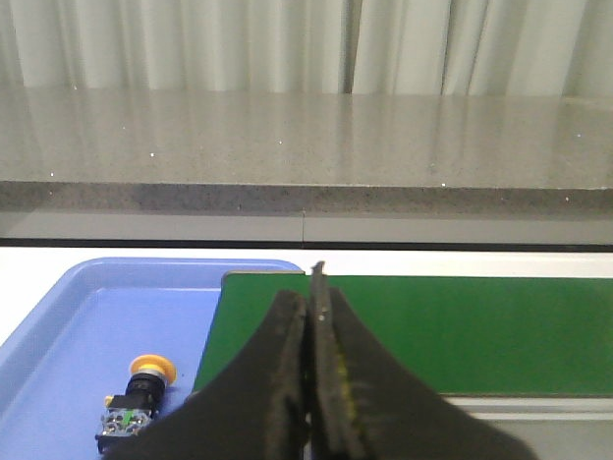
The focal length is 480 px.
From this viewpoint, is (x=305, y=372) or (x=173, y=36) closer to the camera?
(x=305, y=372)

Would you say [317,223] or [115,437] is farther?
[317,223]

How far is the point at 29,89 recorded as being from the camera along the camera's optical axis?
100.3 cm

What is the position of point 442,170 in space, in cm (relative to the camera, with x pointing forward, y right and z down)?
(63.7, 17.9, -7.8)

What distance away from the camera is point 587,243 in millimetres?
622

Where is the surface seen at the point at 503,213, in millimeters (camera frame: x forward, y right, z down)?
(600, 243, -20)

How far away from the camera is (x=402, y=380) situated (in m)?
0.073

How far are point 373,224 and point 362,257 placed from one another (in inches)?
1.71

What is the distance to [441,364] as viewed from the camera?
13.91 inches

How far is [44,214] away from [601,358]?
59.4 cm

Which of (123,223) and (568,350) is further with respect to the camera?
(123,223)

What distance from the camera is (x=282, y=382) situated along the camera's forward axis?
7.3 centimetres

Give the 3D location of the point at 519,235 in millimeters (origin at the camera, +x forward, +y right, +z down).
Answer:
(616, 269, 7)

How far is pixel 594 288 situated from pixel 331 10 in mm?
740

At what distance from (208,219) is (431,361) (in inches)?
13.50

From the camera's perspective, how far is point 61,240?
614 mm

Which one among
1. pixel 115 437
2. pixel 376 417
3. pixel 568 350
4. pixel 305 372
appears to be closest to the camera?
pixel 376 417

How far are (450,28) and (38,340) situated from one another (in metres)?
0.905

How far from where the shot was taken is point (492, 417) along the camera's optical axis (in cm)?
33.7

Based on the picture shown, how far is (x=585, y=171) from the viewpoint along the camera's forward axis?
651 mm

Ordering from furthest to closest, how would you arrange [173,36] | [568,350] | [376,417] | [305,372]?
[173,36]
[568,350]
[305,372]
[376,417]

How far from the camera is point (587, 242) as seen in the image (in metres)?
0.621

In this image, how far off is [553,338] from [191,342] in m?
0.309
